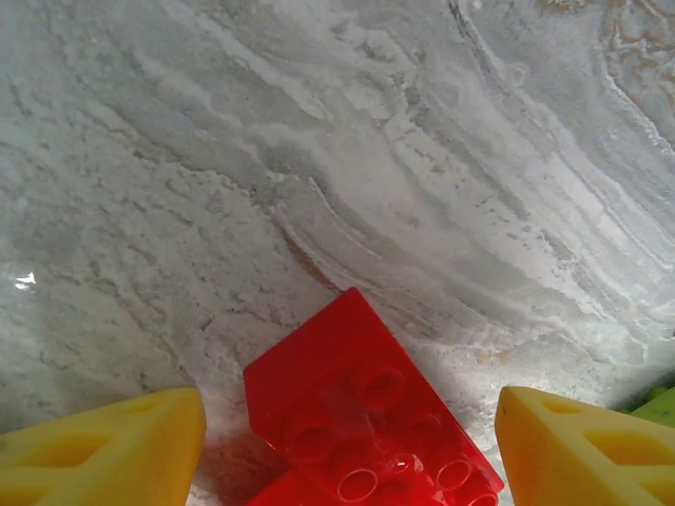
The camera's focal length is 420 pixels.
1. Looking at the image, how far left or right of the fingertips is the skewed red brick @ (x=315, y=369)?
Left by 0.6 cm.
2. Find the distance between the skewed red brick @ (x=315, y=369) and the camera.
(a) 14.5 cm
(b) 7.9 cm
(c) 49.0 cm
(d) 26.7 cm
(b)
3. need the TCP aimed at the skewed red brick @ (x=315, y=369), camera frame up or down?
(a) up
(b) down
(a)
